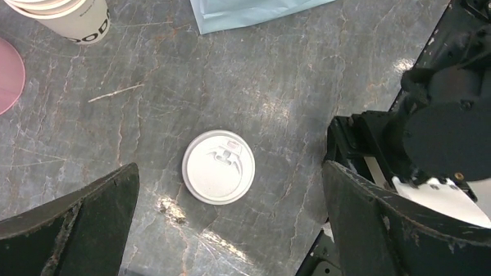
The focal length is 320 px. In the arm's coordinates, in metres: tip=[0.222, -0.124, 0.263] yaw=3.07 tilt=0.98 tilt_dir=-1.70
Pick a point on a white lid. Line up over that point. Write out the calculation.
White lid: pixel (218, 160)
Going straight down, the gripper lands at: (216, 165)
Error right in the image ≈ 0.002 m
Error up in the image ≈ 0.005 m
Image right, in the arm's axes = (cos(yaw), sin(yaw)) = (cos(3.07), sin(3.07)) = (-0.997, 0.072)
Image up, in the arm's axes = (-sin(yaw), cos(yaw)) = (-0.072, -0.997)
Move = error right × image right + error up × image up = 0.002 × (-0.997, 0.072) + 0.005 × (-0.072, -0.997) = (-0.002, -0.005) m
Target = tip + move = (0.222, -0.124) + (-0.002, -0.005) = (0.220, -0.129) m
Distance to move = √((-0.002)² + (-0.005)²) = 0.005 m
Lined up before moving (within 0.02 m)? 0.005 < 0.02, so yes
